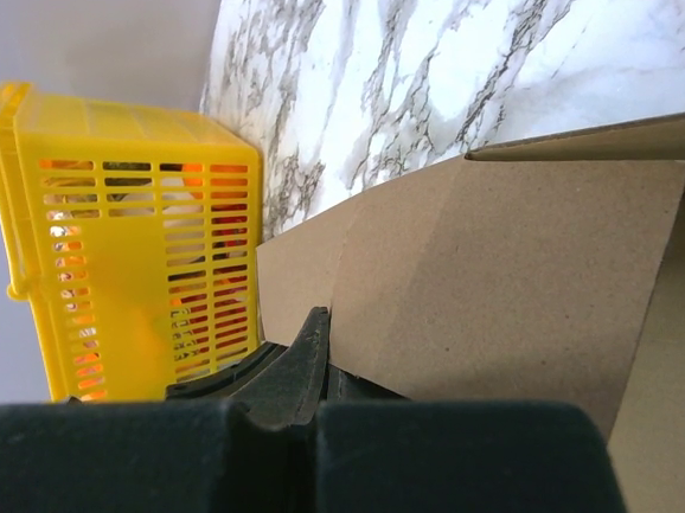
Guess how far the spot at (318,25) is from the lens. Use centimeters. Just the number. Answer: 36.8
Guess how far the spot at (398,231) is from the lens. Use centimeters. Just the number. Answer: 11.5
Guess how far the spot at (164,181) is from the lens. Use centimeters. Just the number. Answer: 46.7
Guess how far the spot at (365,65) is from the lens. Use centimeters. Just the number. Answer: 31.6
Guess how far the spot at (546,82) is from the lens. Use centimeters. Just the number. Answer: 19.3
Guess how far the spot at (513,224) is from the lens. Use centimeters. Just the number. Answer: 9.2
